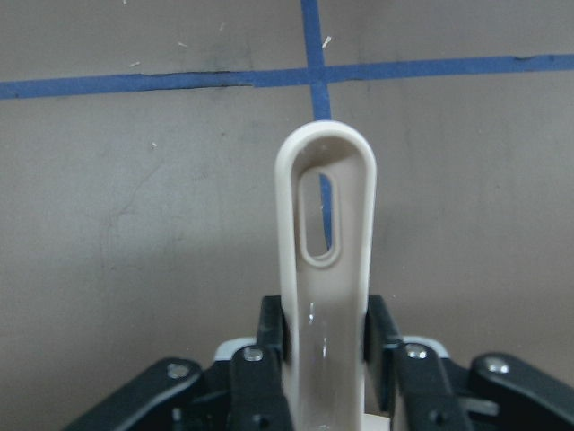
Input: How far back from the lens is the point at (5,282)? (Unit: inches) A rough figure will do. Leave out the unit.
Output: 9
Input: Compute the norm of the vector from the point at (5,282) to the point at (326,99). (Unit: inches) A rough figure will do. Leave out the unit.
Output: 8
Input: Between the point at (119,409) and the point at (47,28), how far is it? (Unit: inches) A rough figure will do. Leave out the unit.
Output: 9
